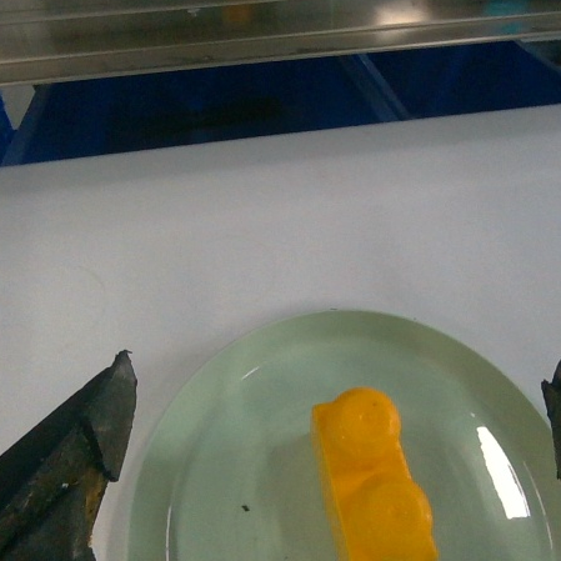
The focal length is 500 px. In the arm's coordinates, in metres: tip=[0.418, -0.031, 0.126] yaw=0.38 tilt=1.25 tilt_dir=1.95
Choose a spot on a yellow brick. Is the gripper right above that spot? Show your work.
Yellow brick: pixel (372, 486)
Where the gripper would land: (321, 522)
Gap right in the image ≈ 0.017 m
Gap up in the image ≈ 0.006 m
Image right, in the arm's axes = (cos(yaw), sin(yaw)) = (cos(0.38), sin(0.38)) = (0.929, 0.371)
Image up, in the arm's axes = (-sin(yaw), cos(yaw)) = (-0.371, 0.929)
Move = gap right × image right + gap up × image up = 0.017 × (0.929, 0.371) + 0.006 × (-0.371, 0.929) = (0.014, 0.012) m
New position = tip + move = (0.418, -0.031) + (0.014, 0.012) = (0.432, -0.019) m
Distance to move = √(0.014² + 0.012²) = 0.018 m
Lined up (within 0.02 m)? 0.018 < 0.02, so yes
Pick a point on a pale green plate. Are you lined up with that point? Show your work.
Pale green plate: pixel (220, 462)
Where the gripper would land: (321, 522)
Gap right in the image ≈ -0.042 m
Gap up in the image ≈ 0.033 m
Image right, in the arm's axes = (cos(yaw), sin(yaw)) = (cos(0.38), sin(0.38)) = (0.929, 0.371)
Image up, in the arm's axes = (-sin(yaw), cos(yaw)) = (-0.371, 0.929)
Move = gap right × image right + gap up × image up = -0.042 × (0.929, 0.371) + 0.033 × (-0.371, 0.929) = (-0.051, 0.015) m
New position = tip + move = (0.418, -0.031) + (-0.051, 0.015) = (0.367, -0.016) m
Distance to move = √((-0.051)² + 0.015²) = 0.053 m
Lined up (within 0.02 m)? 0.053 ≥ 0.02, so no
